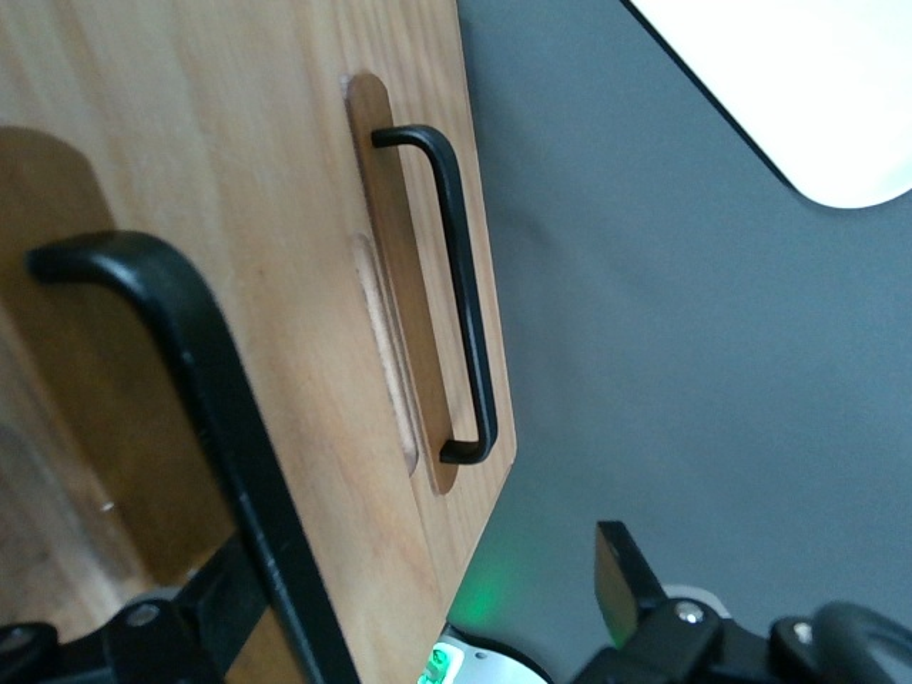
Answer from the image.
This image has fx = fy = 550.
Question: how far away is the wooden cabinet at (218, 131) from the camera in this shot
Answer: Approx. 15.0 centimetres

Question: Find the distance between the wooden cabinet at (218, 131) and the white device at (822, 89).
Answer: Approx. 27.8 centimetres

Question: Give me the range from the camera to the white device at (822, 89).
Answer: Approx. 26.6 centimetres

